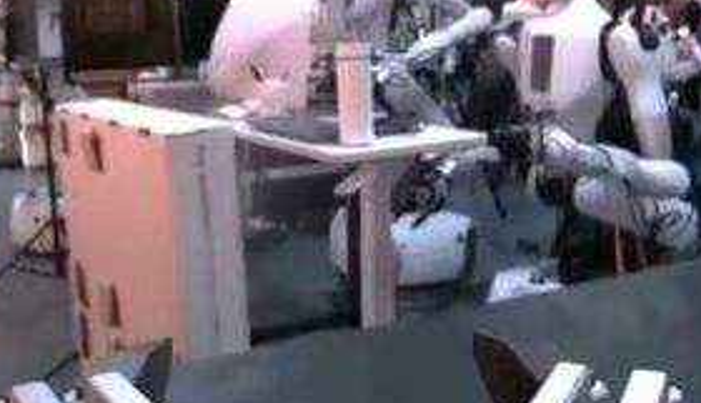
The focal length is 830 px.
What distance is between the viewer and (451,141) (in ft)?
5.225

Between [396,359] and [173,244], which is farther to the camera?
[173,244]

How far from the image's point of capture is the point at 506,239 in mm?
3706

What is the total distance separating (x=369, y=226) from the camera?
169.7cm

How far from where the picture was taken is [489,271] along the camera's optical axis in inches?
130.43

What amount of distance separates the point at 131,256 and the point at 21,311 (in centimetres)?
178.3

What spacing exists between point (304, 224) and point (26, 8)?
171.2 centimetres

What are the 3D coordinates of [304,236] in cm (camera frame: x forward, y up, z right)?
(384.6, -15.9, -22.3)

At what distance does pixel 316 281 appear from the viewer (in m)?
3.228

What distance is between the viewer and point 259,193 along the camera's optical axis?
4.121m

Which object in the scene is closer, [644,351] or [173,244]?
[644,351]

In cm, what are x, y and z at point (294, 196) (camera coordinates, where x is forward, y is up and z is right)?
(416.9, 3.0, -29.3)

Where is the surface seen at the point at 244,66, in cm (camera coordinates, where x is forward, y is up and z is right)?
(275.8, 46.0, -36.5)

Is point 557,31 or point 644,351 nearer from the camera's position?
point 644,351

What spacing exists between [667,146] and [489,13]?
1.071 m

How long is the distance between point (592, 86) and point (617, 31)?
15.8 centimetres

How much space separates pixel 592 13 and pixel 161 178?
1.353 m

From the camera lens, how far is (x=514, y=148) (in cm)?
186.7

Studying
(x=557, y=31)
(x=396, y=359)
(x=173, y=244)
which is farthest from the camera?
(x=557, y=31)

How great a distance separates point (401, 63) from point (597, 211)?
977 mm

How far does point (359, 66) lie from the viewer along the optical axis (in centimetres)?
151.9

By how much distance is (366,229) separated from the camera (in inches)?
66.86

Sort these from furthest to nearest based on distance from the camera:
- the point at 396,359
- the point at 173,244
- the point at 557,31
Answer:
the point at 557,31 > the point at 173,244 > the point at 396,359
